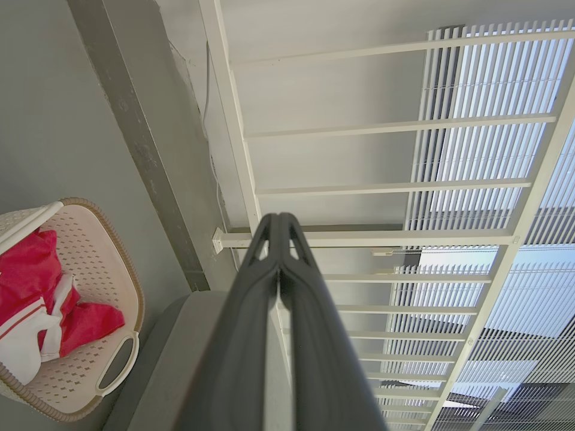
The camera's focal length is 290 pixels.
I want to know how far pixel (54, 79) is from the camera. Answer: 48.3cm
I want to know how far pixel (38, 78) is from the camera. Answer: 45.1cm
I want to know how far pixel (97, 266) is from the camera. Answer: 48.4cm
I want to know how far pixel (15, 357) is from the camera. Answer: 35.8cm
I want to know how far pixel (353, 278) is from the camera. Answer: 112.5cm
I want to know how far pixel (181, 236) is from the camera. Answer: 85.2cm
